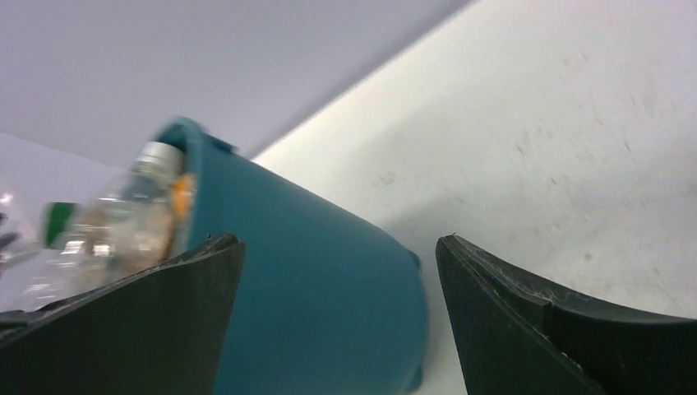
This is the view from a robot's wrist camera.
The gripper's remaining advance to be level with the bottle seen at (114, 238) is 5.6 cm.
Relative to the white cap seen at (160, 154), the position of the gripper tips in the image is lower.
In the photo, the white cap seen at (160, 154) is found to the left of the gripper.
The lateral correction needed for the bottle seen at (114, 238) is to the left.
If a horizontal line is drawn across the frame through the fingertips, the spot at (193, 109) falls above it.
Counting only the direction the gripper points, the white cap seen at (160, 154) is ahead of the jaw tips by 13.4 cm.
